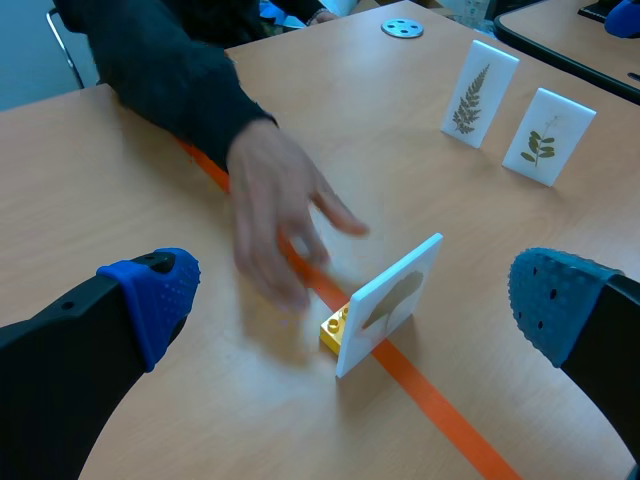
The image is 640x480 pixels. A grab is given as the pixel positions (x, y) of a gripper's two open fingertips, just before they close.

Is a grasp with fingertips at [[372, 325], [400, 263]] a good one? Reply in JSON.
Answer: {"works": false, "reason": "finger_hits_object"}

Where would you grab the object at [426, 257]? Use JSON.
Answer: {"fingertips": [[345, 275], [433, 310]]}

